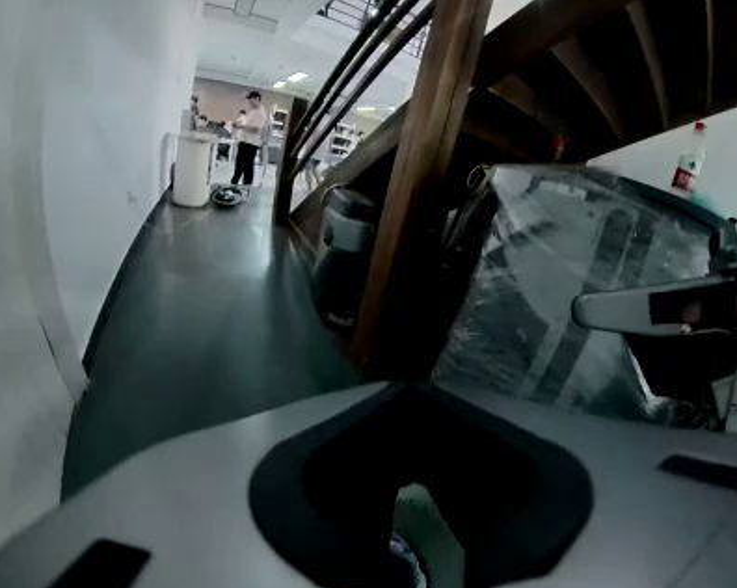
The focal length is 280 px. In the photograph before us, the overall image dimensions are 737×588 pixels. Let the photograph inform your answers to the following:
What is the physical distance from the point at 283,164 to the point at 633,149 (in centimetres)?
283.2

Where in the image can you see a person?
[250,140]

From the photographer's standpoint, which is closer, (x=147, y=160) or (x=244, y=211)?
(x=147, y=160)

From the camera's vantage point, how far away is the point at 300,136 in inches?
89.19

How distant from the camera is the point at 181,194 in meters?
2.655

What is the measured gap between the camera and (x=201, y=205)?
9.354ft

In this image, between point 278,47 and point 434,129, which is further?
point 278,47

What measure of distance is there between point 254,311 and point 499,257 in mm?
1328

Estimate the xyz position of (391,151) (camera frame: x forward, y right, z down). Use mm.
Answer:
(1274, 105, -703)

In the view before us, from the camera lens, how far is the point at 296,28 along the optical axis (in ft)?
9.364

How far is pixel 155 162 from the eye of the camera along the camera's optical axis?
2147 mm

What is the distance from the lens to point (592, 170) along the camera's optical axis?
18.19 inches

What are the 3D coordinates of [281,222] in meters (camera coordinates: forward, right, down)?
(2.845, -0.914, -0.728)

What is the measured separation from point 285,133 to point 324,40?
2.585 metres

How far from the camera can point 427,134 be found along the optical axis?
0.843 m

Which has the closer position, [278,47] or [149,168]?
[149,168]

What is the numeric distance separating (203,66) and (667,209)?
23.559ft

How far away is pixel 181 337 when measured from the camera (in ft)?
4.088
